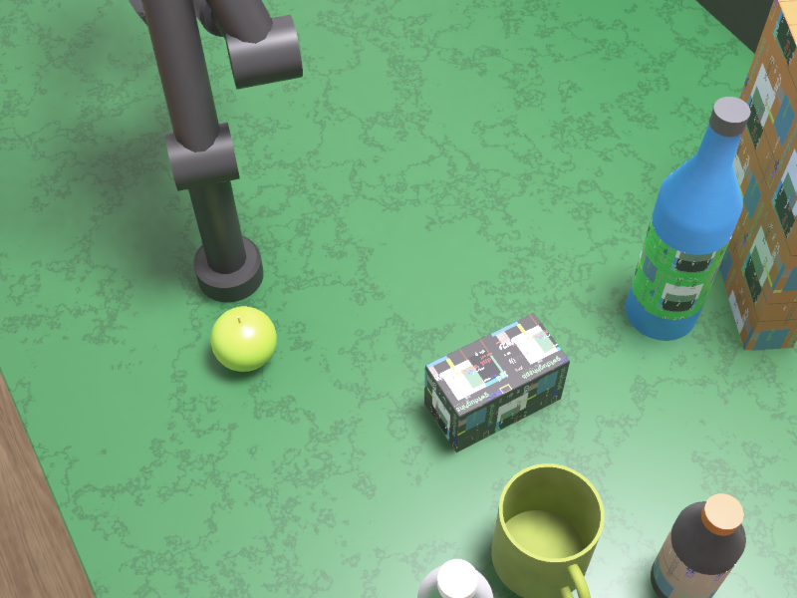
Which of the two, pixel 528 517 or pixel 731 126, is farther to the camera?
pixel 528 517

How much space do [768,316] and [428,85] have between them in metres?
0.51

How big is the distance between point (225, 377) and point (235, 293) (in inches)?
3.68

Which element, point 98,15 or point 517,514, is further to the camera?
point 98,15

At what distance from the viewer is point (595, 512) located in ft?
3.04

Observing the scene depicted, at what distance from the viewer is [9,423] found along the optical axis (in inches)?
70.23

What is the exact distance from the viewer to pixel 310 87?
132.9 cm

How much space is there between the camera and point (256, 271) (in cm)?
113.1

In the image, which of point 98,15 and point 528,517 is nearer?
point 528,517

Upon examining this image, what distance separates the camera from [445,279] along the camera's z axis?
1162 millimetres

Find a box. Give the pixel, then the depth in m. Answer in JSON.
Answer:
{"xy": [495, 382], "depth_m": 1.001}

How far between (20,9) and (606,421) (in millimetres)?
938

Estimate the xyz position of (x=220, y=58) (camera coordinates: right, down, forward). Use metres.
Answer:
(-0.227, -0.306, 1.359)

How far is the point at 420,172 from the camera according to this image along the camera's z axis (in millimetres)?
1248

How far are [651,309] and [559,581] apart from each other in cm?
30.7

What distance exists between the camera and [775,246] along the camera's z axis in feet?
3.30

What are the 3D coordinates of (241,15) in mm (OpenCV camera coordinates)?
(-131, -237, 894)

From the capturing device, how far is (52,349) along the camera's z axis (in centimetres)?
111.5
